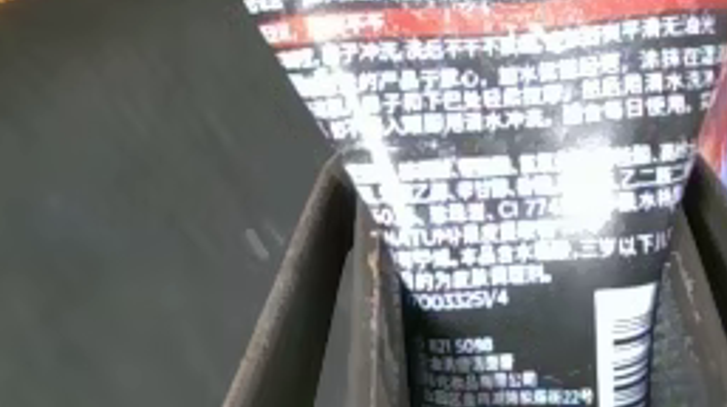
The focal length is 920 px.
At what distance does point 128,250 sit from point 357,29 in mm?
191

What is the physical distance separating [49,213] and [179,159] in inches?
1.63

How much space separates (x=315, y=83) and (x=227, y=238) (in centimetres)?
17.5

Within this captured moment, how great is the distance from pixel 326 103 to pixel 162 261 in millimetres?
184

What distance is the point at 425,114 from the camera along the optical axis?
0.091 meters

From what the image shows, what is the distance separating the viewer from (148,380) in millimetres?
278

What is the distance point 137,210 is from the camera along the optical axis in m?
0.262

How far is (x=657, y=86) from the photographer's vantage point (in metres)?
0.088

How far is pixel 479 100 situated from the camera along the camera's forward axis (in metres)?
0.090

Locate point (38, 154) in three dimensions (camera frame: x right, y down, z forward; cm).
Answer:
(-8.9, -1.4, 26.0)

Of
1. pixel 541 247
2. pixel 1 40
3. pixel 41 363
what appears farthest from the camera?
pixel 41 363

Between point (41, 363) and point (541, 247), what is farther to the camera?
point (41, 363)

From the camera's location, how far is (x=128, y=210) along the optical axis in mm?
263

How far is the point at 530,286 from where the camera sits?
9.7 cm

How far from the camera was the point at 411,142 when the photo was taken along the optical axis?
0.304 feet

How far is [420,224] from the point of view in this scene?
0.096 meters

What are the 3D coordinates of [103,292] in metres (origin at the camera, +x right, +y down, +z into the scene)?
(-0.075, 0.026, 0.271)

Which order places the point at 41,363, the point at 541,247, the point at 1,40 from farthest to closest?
the point at 41,363, the point at 1,40, the point at 541,247

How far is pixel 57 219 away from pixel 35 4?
0.060 metres

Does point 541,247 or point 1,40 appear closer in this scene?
point 541,247

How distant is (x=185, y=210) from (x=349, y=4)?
0.593ft

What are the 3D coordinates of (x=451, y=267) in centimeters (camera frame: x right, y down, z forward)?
(1.0, 0.7, 9.7)
